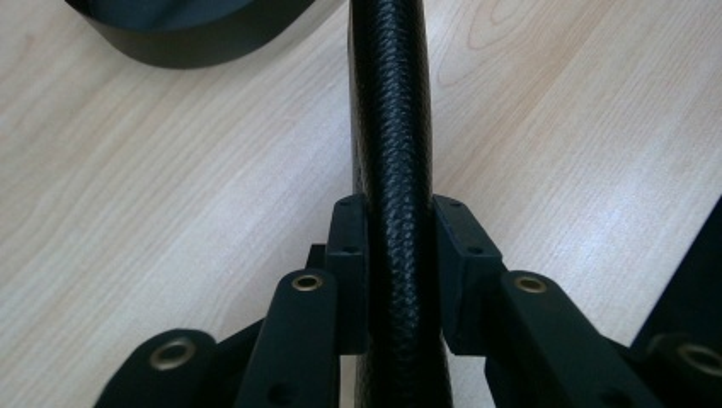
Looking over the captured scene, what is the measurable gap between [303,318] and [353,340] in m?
0.023

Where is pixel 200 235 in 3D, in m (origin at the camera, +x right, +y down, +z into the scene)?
(-0.081, 0.016, 0.184)

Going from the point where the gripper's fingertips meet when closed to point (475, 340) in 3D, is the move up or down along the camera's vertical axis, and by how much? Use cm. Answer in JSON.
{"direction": "down", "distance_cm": 2.2}

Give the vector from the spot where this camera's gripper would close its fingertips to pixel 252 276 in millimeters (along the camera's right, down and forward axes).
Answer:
(-62, 27, 63)

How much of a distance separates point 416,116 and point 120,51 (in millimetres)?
209

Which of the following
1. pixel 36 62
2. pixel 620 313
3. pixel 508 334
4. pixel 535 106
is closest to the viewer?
pixel 508 334

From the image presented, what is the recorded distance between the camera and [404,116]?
0.102 metres

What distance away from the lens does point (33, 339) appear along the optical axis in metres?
0.174

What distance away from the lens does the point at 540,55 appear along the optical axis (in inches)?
7.86

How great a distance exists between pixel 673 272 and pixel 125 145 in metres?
0.279

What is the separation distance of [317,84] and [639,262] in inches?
7.12

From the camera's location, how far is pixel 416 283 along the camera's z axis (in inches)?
3.53

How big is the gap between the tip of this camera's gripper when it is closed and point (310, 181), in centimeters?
8.5

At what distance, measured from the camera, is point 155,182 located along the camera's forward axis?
194 mm

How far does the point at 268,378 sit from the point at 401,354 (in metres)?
0.042

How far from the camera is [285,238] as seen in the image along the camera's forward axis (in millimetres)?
181

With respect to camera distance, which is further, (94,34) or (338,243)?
(94,34)

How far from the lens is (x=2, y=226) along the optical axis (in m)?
0.192

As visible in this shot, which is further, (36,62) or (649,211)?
(36,62)

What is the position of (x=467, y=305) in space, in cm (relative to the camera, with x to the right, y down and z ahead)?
(2.3, 2.1, 7.8)

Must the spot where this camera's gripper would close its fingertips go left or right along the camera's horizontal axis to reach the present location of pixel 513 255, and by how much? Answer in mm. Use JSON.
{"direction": "right", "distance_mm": 61}

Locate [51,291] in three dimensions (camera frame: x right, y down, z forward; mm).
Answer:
(-152, 43, 180)

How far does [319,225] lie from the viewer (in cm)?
18.1

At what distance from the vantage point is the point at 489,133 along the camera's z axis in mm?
189

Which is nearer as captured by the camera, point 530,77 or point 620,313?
point 620,313

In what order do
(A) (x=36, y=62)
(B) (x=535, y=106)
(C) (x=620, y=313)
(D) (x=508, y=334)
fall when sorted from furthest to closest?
(A) (x=36, y=62) > (B) (x=535, y=106) > (C) (x=620, y=313) > (D) (x=508, y=334)

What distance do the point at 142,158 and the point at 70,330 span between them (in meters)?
0.090
